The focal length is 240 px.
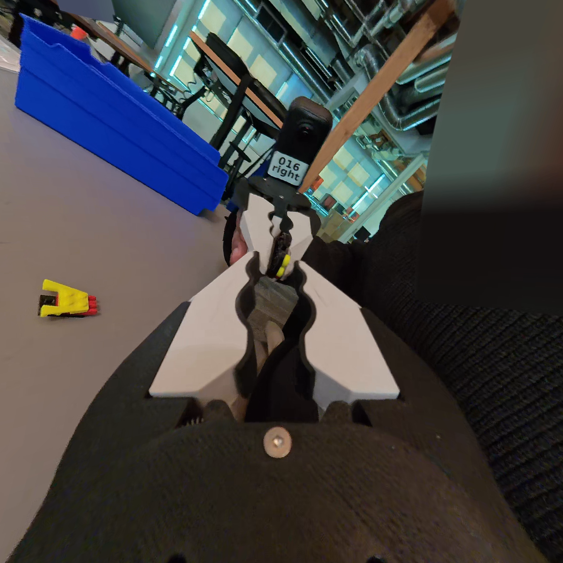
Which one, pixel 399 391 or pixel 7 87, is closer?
pixel 399 391

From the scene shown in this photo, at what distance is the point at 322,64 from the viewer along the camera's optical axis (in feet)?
14.363

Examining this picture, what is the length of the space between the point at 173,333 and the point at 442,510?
0.079 meters

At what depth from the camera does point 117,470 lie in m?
0.047

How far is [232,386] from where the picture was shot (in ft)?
0.227

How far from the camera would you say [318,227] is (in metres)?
0.235

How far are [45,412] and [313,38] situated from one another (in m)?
5.749

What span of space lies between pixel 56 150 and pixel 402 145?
4.575 metres

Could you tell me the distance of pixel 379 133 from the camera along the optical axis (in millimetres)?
4841

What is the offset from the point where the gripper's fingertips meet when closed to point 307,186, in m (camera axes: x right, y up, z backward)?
(0.300, 1.099, -2.611)

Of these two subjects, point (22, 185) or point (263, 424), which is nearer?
point (263, 424)

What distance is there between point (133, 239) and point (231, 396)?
276 millimetres

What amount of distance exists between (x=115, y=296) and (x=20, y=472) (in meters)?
0.126

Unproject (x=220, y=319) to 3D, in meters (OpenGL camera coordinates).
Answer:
(-0.022, -0.014, -0.087)

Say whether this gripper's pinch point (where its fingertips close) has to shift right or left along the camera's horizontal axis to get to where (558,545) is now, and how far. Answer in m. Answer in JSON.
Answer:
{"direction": "right", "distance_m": 0.128}

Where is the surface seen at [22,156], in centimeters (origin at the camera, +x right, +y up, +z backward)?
(-28.0, 13.5, -25.5)

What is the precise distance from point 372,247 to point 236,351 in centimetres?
30.3

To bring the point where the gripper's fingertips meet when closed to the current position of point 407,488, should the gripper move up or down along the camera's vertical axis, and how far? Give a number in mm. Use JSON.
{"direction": "down", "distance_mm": 53}

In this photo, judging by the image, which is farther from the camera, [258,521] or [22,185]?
[22,185]

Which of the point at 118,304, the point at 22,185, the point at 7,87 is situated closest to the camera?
the point at 118,304

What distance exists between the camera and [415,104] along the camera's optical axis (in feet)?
10.780

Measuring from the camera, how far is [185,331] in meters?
0.082

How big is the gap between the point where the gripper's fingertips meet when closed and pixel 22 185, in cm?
27.0

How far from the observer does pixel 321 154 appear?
8.556ft

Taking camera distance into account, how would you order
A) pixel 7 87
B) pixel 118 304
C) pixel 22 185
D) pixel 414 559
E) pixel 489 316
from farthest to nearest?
pixel 7 87, pixel 22 185, pixel 118 304, pixel 489 316, pixel 414 559

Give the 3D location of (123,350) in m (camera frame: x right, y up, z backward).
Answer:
(-0.118, -0.051, -0.176)

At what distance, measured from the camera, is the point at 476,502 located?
45 mm
